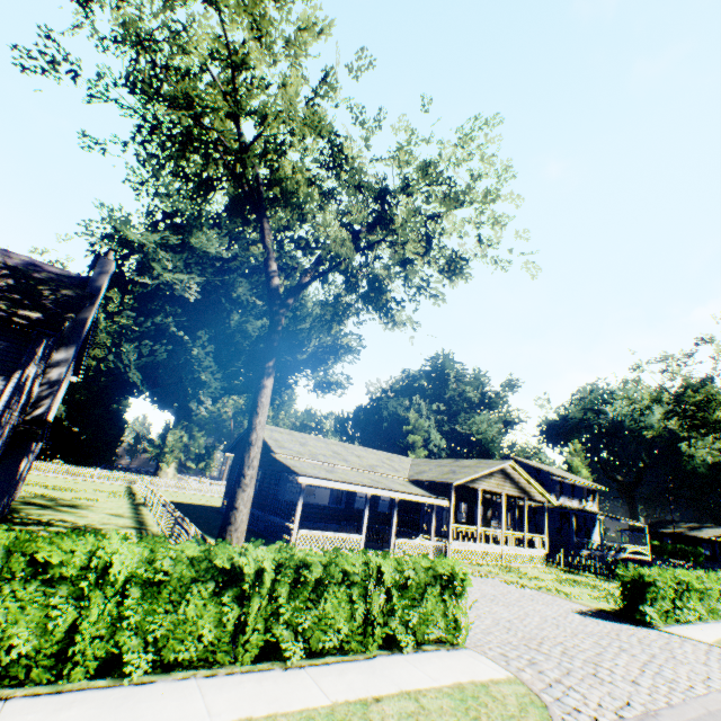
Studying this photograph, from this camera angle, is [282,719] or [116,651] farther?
[116,651]

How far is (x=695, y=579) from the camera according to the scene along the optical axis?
1520cm

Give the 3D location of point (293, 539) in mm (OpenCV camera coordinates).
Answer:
(-3213, 8560, 17281)

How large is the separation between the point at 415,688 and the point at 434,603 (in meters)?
2.28

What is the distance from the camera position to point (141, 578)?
5504 millimetres

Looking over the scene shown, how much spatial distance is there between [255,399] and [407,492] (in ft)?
42.4

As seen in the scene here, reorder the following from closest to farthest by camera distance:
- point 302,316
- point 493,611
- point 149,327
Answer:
point 493,611
point 149,327
point 302,316

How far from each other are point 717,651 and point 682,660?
299 centimetres

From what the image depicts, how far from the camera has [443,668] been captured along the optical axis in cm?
708

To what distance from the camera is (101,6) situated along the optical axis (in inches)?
510

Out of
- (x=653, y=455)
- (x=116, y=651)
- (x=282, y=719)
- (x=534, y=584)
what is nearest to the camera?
(x=282, y=719)

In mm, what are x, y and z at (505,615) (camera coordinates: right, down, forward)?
(4772, 8411, 11883)

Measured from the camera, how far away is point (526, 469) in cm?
4391

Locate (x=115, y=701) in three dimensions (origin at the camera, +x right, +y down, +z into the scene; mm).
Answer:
(-3175, 4416, 4672)

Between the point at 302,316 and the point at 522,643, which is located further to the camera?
the point at 302,316

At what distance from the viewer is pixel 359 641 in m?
7.07

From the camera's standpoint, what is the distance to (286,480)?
21125 millimetres

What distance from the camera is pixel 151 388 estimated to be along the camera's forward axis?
42156 millimetres

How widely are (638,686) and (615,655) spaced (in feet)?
6.74

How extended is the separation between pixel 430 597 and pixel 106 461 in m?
69.6

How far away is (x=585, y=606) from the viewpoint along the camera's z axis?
15.1 metres

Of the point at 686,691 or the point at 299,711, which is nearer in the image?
the point at 299,711

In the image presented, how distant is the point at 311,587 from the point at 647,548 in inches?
1945
